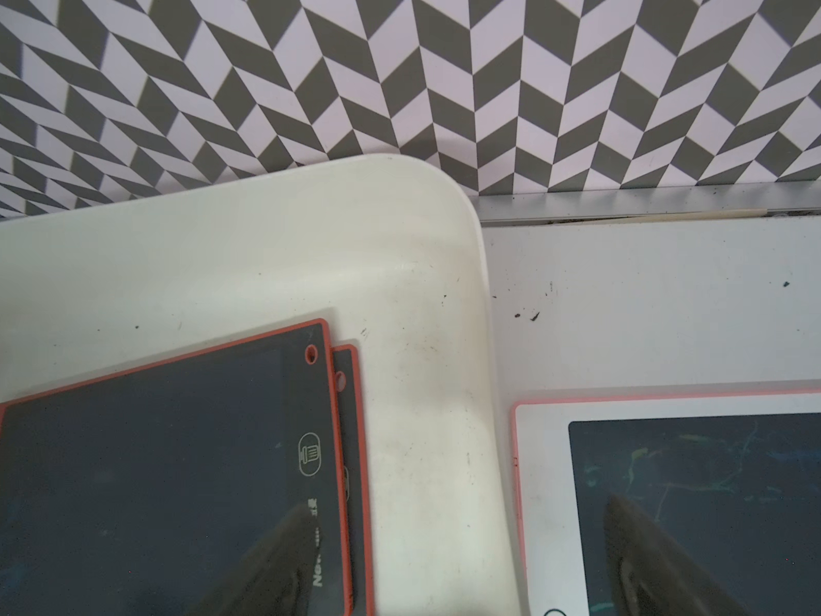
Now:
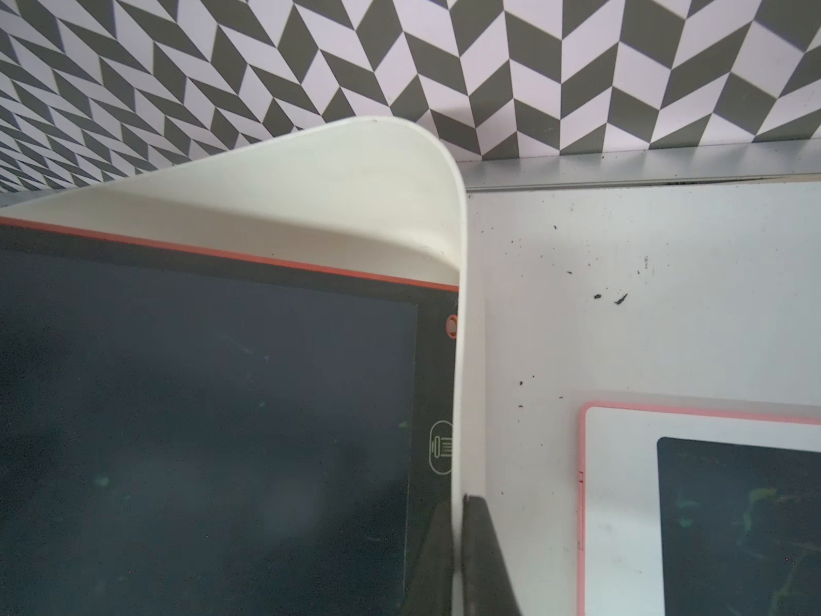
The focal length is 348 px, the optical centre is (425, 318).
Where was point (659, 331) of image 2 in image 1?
[564, 338]
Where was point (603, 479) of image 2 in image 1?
[531, 461]
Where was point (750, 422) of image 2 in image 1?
[629, 402]
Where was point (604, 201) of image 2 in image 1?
[517, 234]
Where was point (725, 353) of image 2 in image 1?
[610, 351]
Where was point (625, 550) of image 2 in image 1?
[551, 513]
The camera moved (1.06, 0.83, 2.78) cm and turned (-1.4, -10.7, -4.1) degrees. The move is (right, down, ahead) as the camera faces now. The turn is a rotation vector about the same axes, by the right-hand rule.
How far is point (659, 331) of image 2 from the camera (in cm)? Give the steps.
Match in image 1: (564, 338)
Lens distortion: small
Without the rotation = (564, 338) rotated by (1.4, 10.7, 4.1) degrees = (644, 344)
Shift in x = 644 - 659 = -15 px
Pixels from centre = 644 - 425 = 219 px
Depth = (focal length * move right - pixels from centre * move ahead) / shift = (348 * 1.06 - 219 * 2.78) / (-15) = (368.88 - 608.82) / (-15) = -239.94 / (-15) = 16.0 cm
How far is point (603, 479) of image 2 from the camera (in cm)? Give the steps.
Match in image 1: (531, 461)
Lens distortion: small, but non-square pixels can throw off triangulation
Estimated depth: about 14.9 cm
